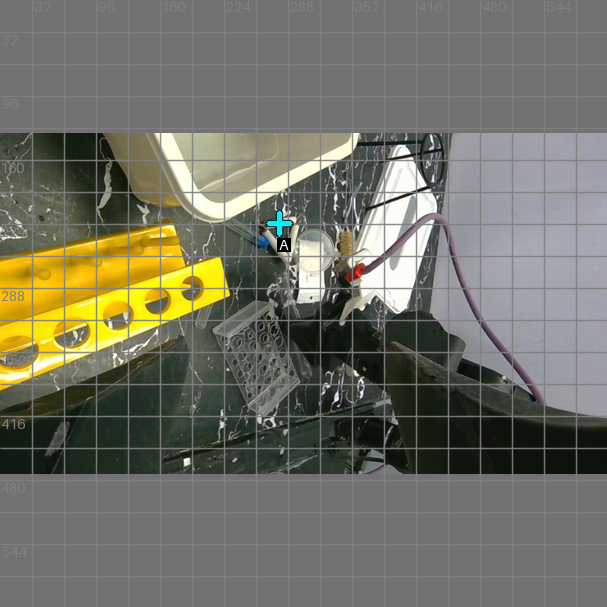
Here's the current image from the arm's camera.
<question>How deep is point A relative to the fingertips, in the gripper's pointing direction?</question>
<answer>0.291 metres</answer>
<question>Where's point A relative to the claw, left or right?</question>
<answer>Left</answer>
